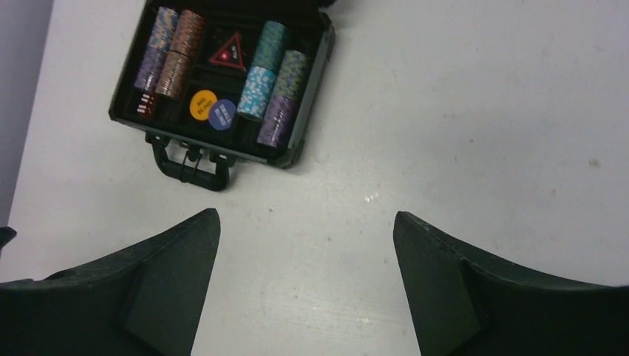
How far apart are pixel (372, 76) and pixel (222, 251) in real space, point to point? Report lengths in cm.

Looks like 33.3 centimetres.

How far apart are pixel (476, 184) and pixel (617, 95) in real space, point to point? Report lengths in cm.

Looks like 18.4 centimetres.

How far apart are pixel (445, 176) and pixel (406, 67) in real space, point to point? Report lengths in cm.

Looks like 15.8 centimetres.

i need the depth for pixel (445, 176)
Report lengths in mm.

That's 405 millimetres.

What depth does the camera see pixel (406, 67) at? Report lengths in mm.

Approximately 439 millimetres.

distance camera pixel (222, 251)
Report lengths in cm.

Around 47.4 centimetres.

